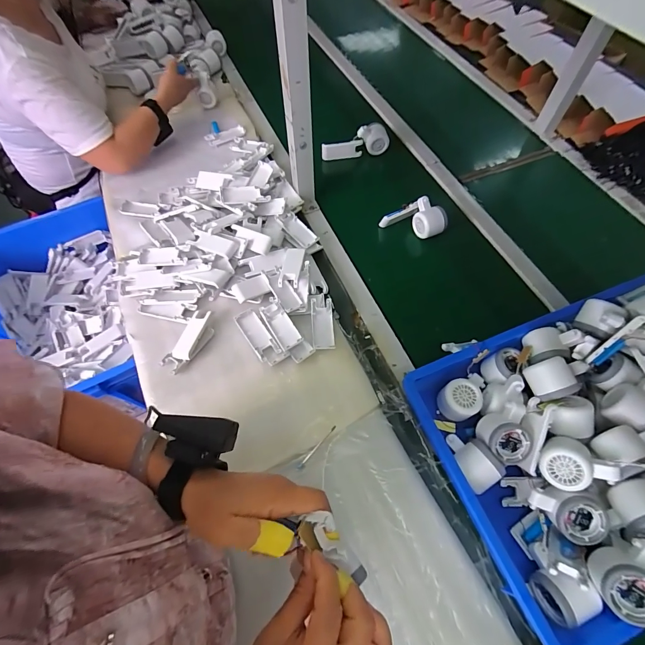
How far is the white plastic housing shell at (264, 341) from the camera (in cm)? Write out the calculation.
Edge pixels: (240, 313), (278, 362)
Physical size ≈ 11.1 cm
Apparent size = √((278 − 240)² + (362 − 313)²) = 62 px
Focal length ≈ 340 px
Depth = focal length × physical size / apparent size = 340 × 11.1 / 62 = 60.9 cm
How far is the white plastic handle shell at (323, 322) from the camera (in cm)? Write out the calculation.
Edge pixels: (320, 294), (325, 350)
Physical size ≈ 10.3 cm
Apparent size = √((325 − 320)² + (350 − 294)²) = 56 px
Depth = focal length × physical size / apparent size = 340 × 10.3 / 56 = 62.5 cm
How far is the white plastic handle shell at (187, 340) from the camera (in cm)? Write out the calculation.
Edge pixels: (210, 311), (168, 364)
Physical size ≈ 12.2 cm
Apparent size = √((210 − 168)² + (364 − 311)²) = 68 px
Depth = focal length × physical size / apparent size = 340 × 12.2 / 68 = 61.0 cm
